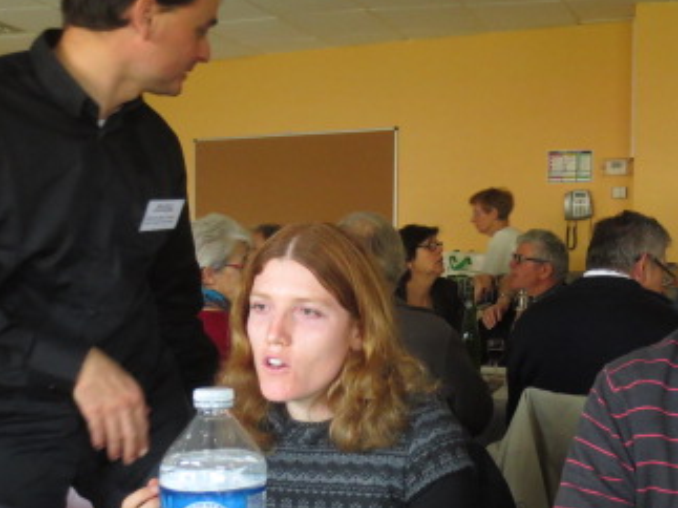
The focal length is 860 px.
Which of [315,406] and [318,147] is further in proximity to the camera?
[318,147]

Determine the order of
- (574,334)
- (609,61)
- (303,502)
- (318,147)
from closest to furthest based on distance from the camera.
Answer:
(303,502) → (574,334) → (609,61) → (318,147)

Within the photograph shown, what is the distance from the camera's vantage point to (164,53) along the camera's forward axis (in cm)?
192

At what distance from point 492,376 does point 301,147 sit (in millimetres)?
4709

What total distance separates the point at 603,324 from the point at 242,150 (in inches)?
239

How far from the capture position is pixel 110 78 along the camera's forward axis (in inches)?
75.2

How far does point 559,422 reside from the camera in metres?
2.06

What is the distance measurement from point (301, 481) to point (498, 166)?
236 inches

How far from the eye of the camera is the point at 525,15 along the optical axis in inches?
260

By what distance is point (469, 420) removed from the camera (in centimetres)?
272

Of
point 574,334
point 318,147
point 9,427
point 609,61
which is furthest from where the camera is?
point 318,147

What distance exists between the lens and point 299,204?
318 inches

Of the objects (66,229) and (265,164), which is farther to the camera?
(265,164)

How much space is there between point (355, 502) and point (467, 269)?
5.72 m

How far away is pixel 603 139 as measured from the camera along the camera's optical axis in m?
6.77

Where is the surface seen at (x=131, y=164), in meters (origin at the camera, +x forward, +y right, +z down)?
(1.98, -0.45, -0.19)

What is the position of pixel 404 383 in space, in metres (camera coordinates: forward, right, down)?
(1.54, 0.12, 0.23)

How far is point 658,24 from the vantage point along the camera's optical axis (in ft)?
20.1

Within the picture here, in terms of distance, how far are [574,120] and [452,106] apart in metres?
1.06

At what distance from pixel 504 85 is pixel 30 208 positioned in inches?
229

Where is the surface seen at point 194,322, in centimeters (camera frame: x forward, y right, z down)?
(219, -35, 17)

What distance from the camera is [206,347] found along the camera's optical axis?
2197 mm

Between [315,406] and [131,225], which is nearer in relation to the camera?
[315,406]
